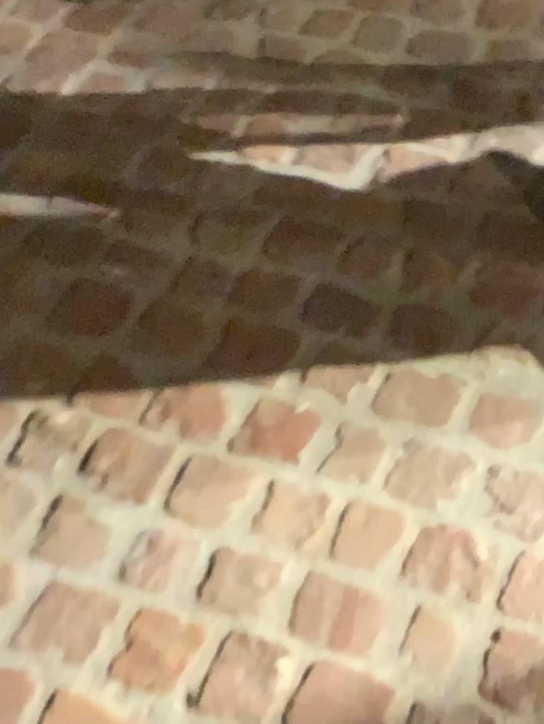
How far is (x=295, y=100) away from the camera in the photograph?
6.95 ft

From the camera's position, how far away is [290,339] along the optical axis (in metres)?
1.76

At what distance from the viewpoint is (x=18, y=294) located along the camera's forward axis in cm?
186

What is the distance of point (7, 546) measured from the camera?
5.17 ft

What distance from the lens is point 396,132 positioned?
2.04 meters

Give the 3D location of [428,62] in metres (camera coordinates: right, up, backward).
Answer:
(0.25, 0.48, -2.16)

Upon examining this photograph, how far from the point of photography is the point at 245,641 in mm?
1459

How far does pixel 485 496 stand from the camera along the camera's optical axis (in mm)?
1565

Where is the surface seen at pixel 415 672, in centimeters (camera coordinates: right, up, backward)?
(15, -32, -142)

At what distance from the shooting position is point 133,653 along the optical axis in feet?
4.80

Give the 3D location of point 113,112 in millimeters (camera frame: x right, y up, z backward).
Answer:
(-249, 393, -2129)

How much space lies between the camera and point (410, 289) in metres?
1.80
